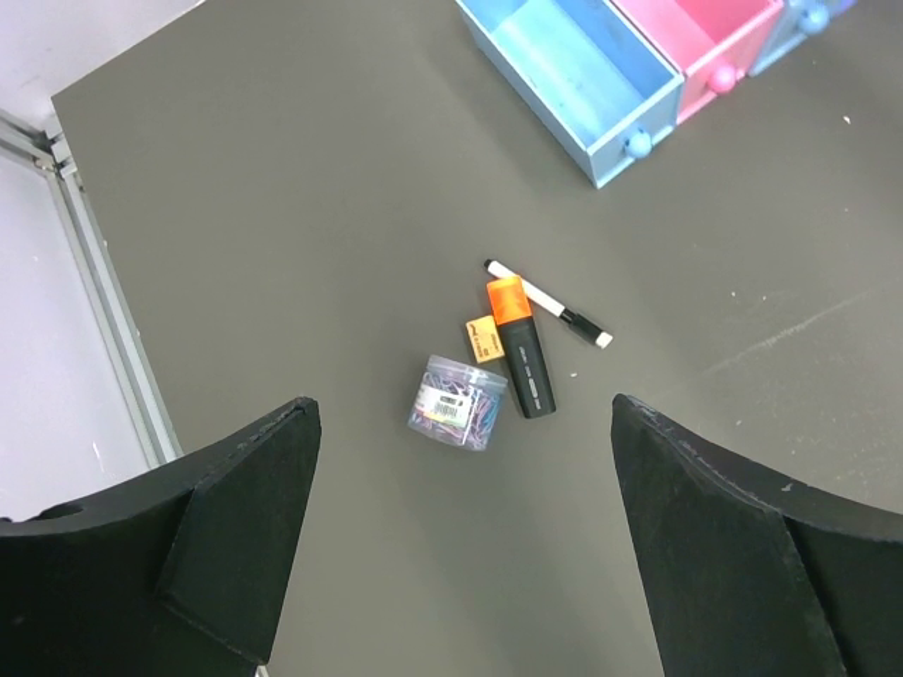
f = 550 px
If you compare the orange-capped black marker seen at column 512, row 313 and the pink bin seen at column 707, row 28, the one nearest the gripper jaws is the orange-capped black marker.
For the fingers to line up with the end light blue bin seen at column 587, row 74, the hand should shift 10 centimeters right.
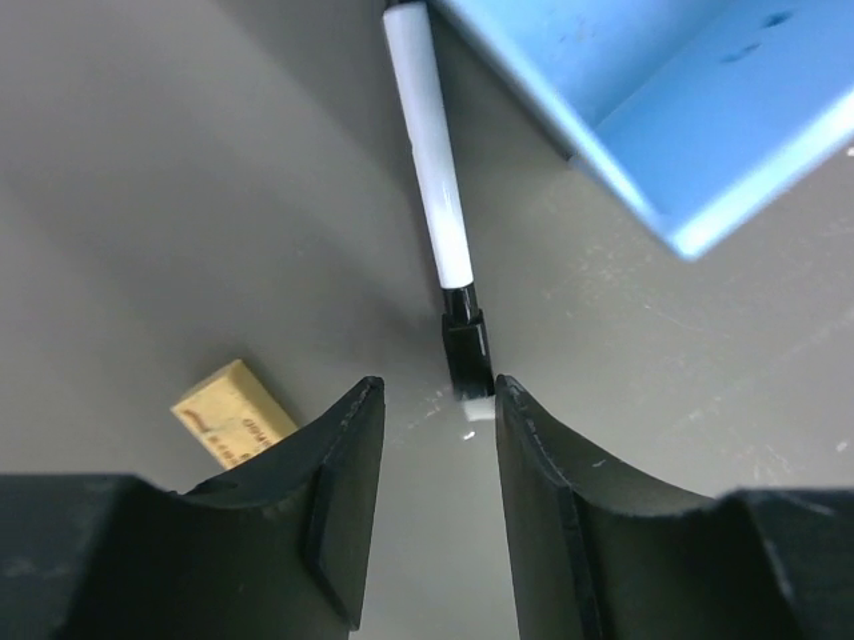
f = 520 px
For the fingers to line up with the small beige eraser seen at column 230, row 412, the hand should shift 6 centimeters left.
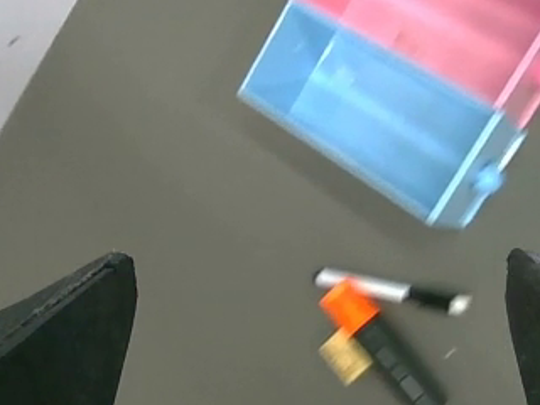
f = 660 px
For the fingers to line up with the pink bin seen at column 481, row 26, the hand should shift 11 centimeters right.
